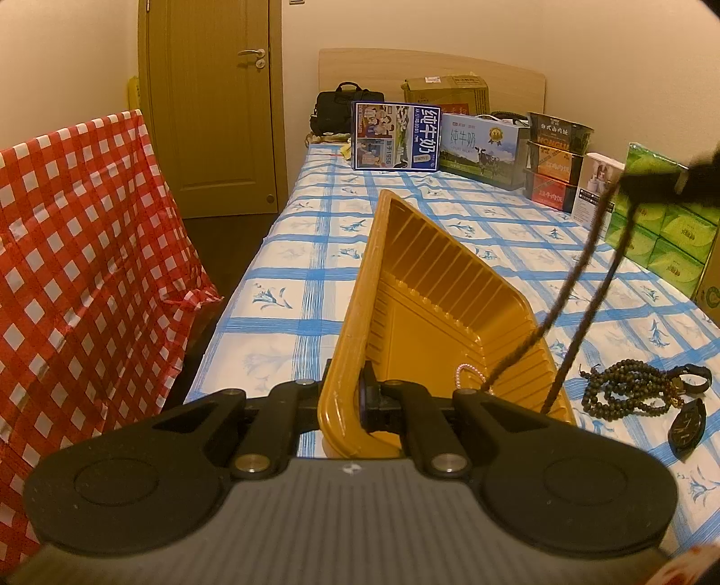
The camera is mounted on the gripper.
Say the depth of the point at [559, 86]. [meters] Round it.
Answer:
1.45
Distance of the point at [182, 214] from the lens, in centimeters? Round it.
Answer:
204
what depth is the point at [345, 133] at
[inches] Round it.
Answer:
62
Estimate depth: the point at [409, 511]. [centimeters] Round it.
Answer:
5
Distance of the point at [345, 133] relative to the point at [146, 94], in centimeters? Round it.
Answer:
132
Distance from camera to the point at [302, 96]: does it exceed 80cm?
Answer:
Yes
